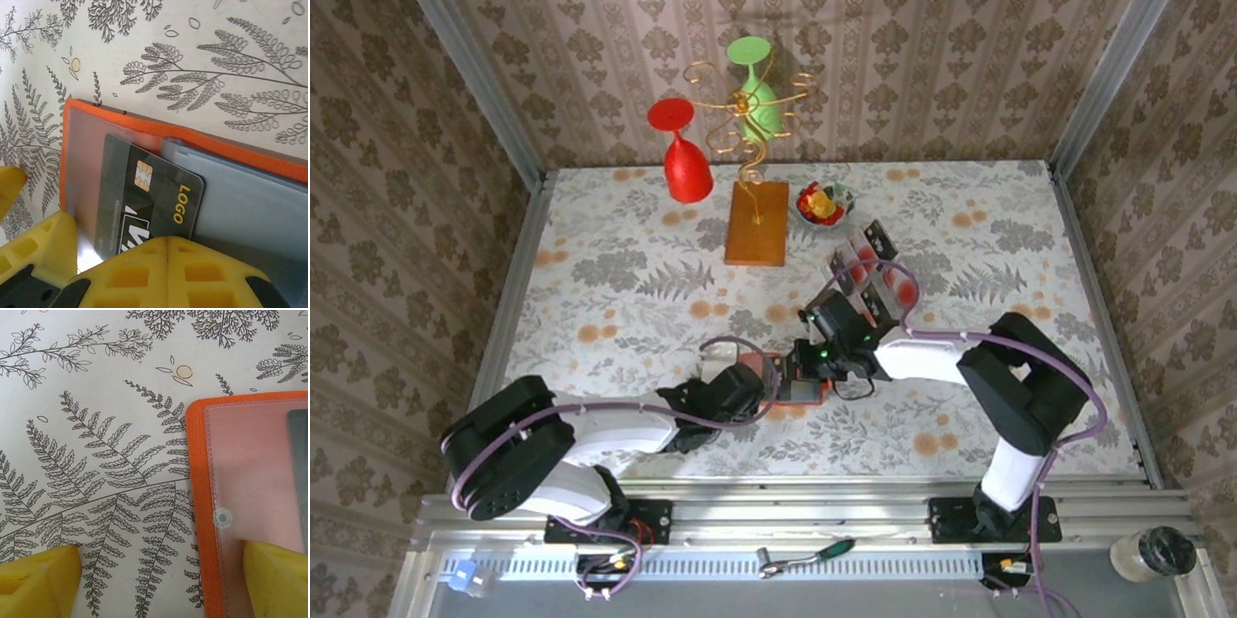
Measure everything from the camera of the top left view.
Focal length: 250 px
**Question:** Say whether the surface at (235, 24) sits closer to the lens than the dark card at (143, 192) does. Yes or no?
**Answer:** yes

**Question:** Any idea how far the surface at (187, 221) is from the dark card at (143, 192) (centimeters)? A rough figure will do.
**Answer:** Close to 2 centimeters.

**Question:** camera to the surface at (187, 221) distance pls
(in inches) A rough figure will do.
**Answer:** 4 inches from the camera.

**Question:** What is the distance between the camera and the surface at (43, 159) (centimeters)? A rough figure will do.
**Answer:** Roughly 17 centimeters from the viewpoint.

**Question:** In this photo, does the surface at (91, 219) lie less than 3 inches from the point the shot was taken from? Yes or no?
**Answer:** no

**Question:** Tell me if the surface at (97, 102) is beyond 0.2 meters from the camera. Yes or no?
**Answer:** no

